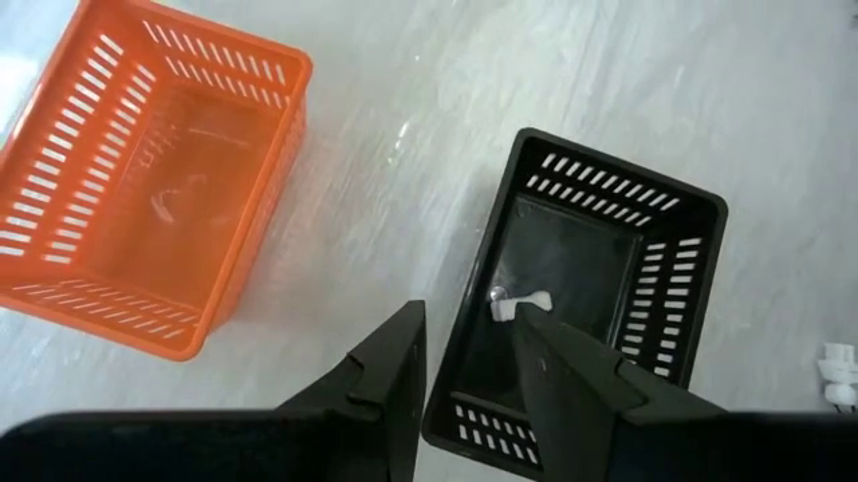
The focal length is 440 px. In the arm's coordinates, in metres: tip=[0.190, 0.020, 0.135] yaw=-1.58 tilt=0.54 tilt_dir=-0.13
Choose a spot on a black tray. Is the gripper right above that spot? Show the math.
Black tray: at (603, 234)
Spot straight below the gripper: (443, 324)
Error right in the image ≈ 0.101 m
Error up in the image ≈ 0.053 m
Image right, in the arm's axes = (cos(yaw), sin(yaw)) = (cos(-1.58), sin(-1.58)) = (-0.009, -1.000)
Image up, in the arm's axes = (-sin(yaw), cos(yaw)) = (1.000, -0.009)
Move = error right × image right + error up × image up = 0.101 × (-0.009, -1.000) + 0.053 × (1.000, -0.009) = (0.052, -0.101) m
New position = tip + move = (0.190, 0.020) + (0.052, -0.101) = (0.242, -0.081) m
Length of the move = √(0.052² + (-0.101)²) = 0.114 m
Lined up (within 0.02 m)? 0.114 ≥ 0.02, so no
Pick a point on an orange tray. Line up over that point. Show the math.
Orange tray: at (150, 153)
Spot straight below the gripper: (443, 324)
Error right in the image ≈ -0.161 m
Error up in the image ≈ 0.096 m
Image right, in the arm's axes = (cos(yaw), sin(yaw)) = (cos(-1.58), sin(-1.58)) = (-0.009, -1.000)
Image up, in the arm's axes = (-sin(yaw), cos(yaw)) = (1.000, -0.009)
Move = error right × image right + error up × image up = -0.161 × (-0.009, -1.000) + 0.096 × (1.000, -0.009) = (0.097, 0.160) m
New position = tip + move = (0.190, 0.020) + (0.097, 0.160) = (0.287, 0.180) m
Length of the move = √(0.097² + 0.160²) = 0.187 m
Lined up before the move (within 0.02 m)? 0.187 ≥ 0.02, so no
